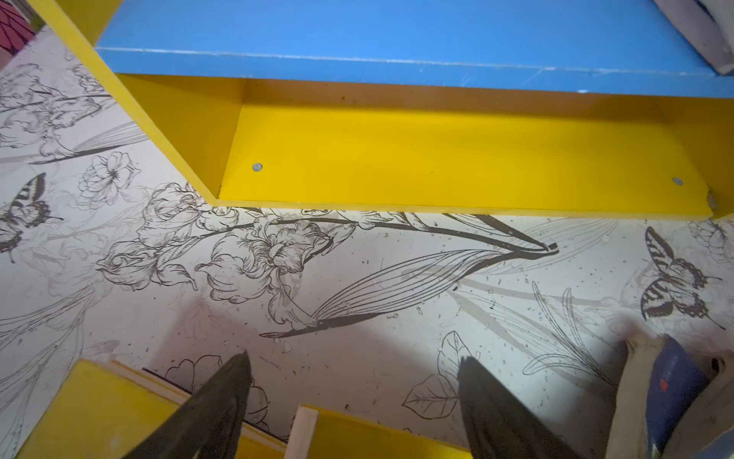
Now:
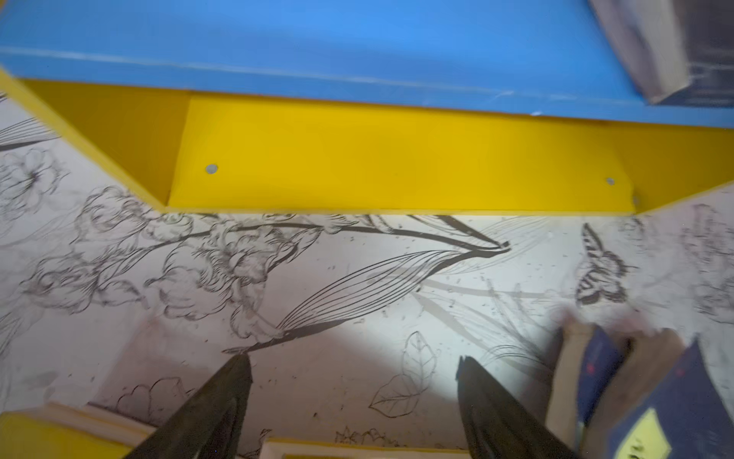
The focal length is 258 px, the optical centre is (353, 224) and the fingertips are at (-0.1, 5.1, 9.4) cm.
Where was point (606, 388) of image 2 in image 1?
[686, 410]
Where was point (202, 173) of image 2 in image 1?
[249, 171]
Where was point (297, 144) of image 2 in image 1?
[335, 145]
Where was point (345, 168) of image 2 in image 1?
[380, 167]
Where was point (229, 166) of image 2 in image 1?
[273, 165]
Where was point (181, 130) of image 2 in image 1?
[233, 134]
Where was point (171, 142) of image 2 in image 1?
[224, 143]
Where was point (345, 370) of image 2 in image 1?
[377, 364]
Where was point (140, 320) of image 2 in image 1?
[190, 300]
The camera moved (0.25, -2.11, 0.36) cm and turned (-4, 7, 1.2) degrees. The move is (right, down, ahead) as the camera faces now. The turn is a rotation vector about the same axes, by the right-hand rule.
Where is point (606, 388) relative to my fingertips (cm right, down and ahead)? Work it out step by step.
In image 1: (686, 410)
Lens distortion: small
Corrected for the turn = (686, 410) rotated by (4, -7, -1.2) degrees = (605, 357)
Shift in y = 357 - 388 = -31 px
Pixels from centre = 357 - 224 = 133 px
Depth = (focal length * move down - pixels from centre * move ahead) / shift = (258 * (-2.11) - 133 * 0.36) / (-31) = (-544.38 - 47.88) / (-31) = -592.26 / (-31) = 19.1 cm
Right of the camera ~ 18.9 cm
Down from the camera ~ 11.4 cm
From the fingertips = (right, down, depth) - fingertips = (18.9, 11.4, 19.1) - (-0.1, 5.1, 9.4) = (19.0, 6.3, 9.7) cm
Between the fingers? no
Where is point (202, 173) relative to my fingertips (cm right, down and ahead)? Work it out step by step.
In image 1: (249, 171)
Lens distortion: small
Corrected for the turn = (249, 171) rotated by (4, -7, -1.2) degrees = (207, 151)
Shift in y = 151 - 173 = -22 px
Pixels from centre = 151 - 224 = -73 px
Depth = (focal length * move down - pixels from centre * move ahead) / shift = (258 * (-2.11) - (-73) * 0.36) / (-22) = (-544.38 - (-26.28)) / (-22) = -518.1 / (-22) = 23.6 cm
Right of the camera ~ -13.8 cm
Down from the camera ~ -4.3 cm
From the fingertips = (right, down, depth) - fingertips = (-13.8, -4.3, 23.6) - (-0.1, 5.1, 9.4) = (-13.7, -9.4, 14.2) cm
Between the fingers? no
